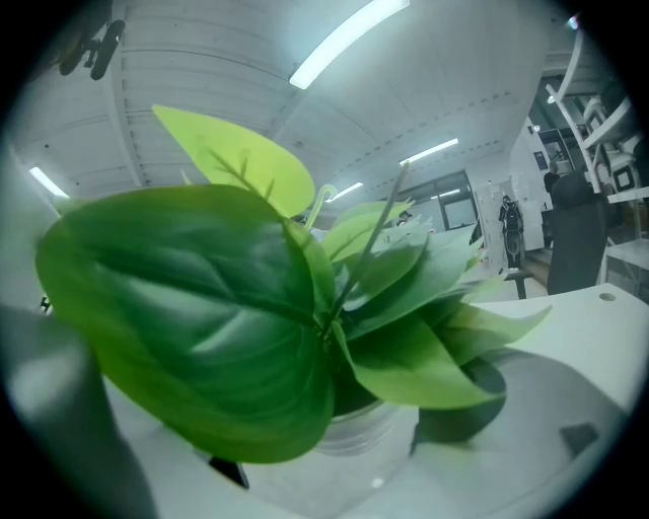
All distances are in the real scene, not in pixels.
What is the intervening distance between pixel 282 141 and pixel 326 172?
1.420 meters

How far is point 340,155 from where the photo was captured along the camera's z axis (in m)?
2.635

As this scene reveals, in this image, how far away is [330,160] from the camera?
9.046ft

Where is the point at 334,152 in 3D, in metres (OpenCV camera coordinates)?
(0.205, -1.946, 2.518)

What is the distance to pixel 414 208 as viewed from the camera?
400.1 cm

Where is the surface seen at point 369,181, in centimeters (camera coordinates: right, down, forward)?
(131.8, -213.5, 398.7)

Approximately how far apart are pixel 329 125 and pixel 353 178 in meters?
2.020

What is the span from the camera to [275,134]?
1.606 m

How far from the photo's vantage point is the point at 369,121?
1.790m

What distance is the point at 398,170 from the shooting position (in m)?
3.431

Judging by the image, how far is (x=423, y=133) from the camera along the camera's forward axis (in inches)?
79.42

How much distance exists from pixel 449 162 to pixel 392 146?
6.613 feet

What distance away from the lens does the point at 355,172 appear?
3.394 m

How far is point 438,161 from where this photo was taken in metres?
3.092

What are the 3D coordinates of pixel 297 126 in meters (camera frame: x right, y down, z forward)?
(-0.356, -1.838, 1.745)
